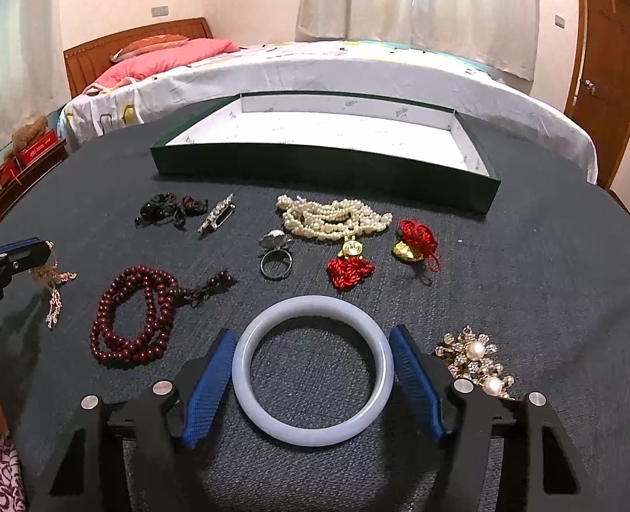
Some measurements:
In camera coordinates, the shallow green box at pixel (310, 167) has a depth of 21.1 cm.
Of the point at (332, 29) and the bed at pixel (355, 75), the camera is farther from the point at (332, 29).
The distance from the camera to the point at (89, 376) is 10.7 cm.
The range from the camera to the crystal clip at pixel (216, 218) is 18.9 cm.
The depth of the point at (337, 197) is 21.0 cm.
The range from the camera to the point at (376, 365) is 10.9 cm.
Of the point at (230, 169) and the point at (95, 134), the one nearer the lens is the point at (230, 169).
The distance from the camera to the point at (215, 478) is 8.1 cm.
